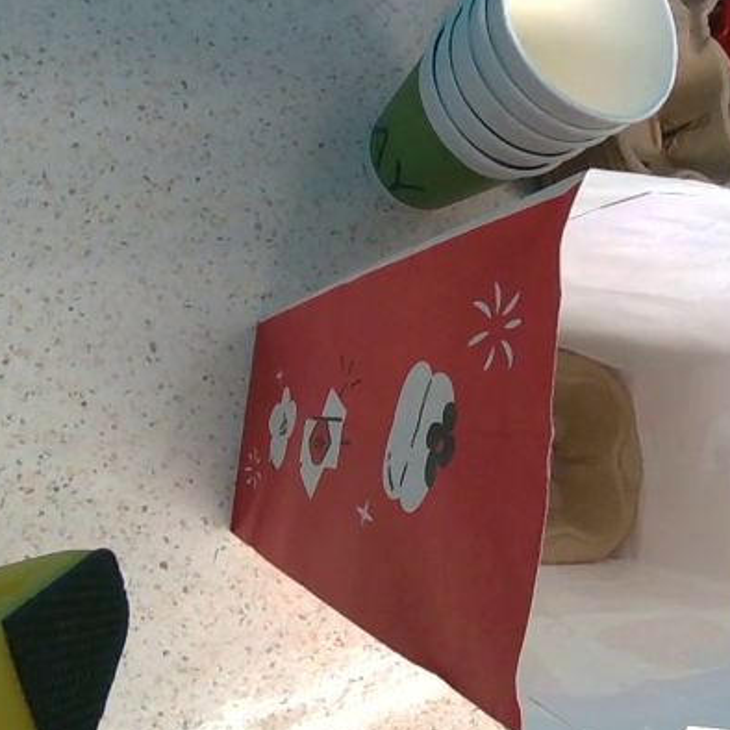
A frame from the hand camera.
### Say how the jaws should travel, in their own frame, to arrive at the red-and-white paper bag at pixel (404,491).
0.8 cm left, then 5.4 cm down, then 8.4 cm forward

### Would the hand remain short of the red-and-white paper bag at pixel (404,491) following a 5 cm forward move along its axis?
yes

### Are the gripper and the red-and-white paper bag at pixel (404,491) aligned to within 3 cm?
no

